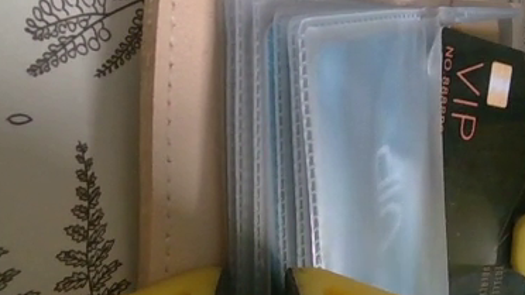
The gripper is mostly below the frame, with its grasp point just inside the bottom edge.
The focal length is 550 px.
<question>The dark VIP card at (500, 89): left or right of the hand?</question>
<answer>right</answer>
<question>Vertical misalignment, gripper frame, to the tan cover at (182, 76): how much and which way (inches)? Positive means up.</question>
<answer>1.4</answer>
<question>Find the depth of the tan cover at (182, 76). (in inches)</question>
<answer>3.5</answer>
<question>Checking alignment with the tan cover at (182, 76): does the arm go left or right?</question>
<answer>left</answer>
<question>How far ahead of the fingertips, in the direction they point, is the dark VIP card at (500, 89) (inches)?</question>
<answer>2.3</answer>
